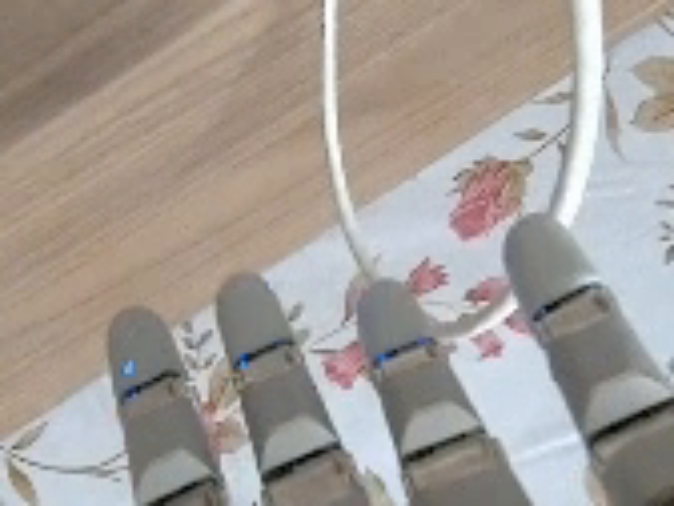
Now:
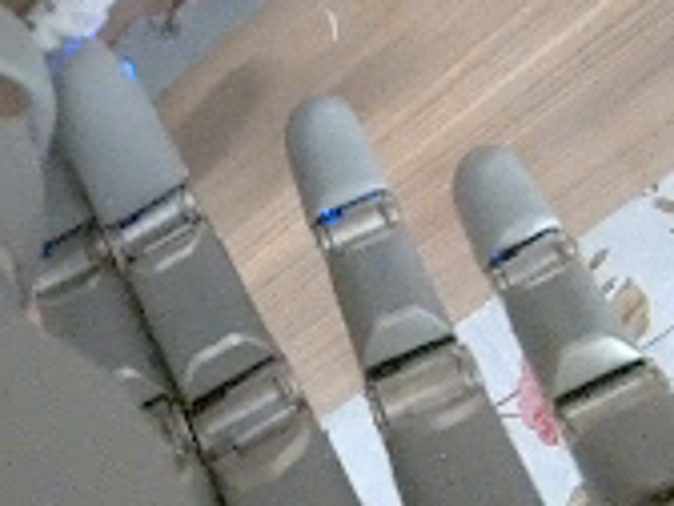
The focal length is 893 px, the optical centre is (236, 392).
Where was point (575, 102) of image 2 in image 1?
[122, 179]
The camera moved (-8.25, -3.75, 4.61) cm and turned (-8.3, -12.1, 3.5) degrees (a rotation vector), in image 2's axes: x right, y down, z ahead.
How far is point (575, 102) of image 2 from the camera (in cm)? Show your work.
In image 1: (122, 179)
Lens distortion: small, but non-square pixels can throw off triangulation
Depth: about 27.1 cm
